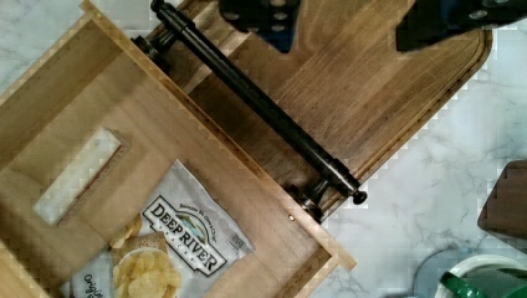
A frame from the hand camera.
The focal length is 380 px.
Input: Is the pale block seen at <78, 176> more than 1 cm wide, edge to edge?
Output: Yes.
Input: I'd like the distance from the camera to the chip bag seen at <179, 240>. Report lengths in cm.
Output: 40.0
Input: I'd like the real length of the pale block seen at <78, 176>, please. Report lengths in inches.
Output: 4.5
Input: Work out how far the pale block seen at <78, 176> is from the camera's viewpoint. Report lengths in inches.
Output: 16.4
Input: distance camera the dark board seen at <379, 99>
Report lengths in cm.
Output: 45.6
